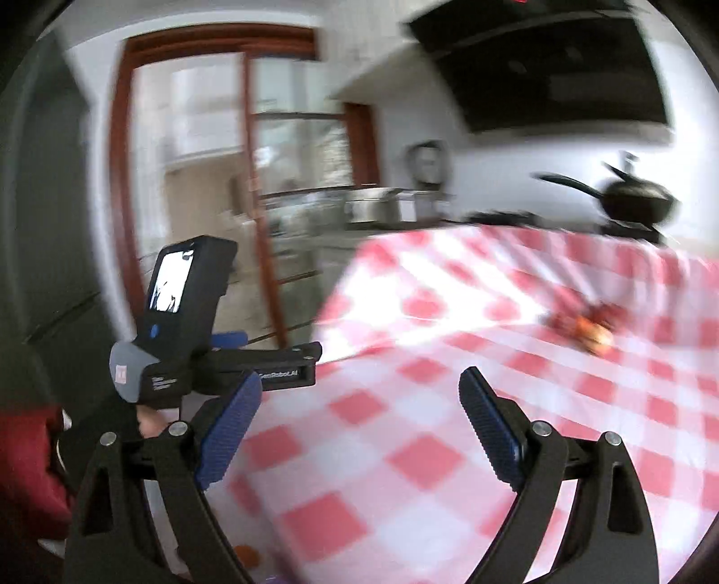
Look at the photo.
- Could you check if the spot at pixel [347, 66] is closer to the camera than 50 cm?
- No
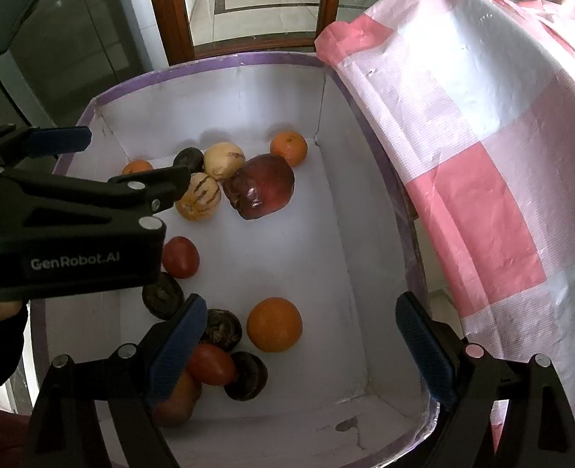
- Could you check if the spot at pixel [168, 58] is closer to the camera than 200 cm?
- Yes
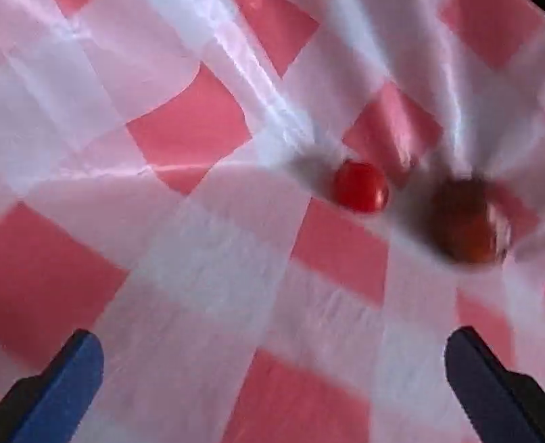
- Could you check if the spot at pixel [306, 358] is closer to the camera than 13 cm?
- No
